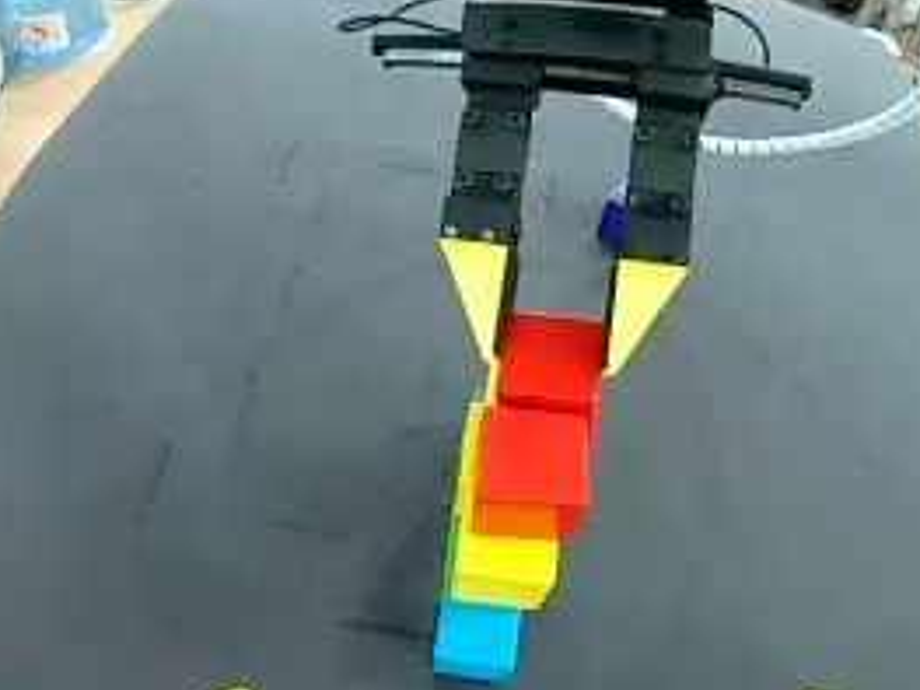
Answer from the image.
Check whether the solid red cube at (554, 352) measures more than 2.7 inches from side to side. nope
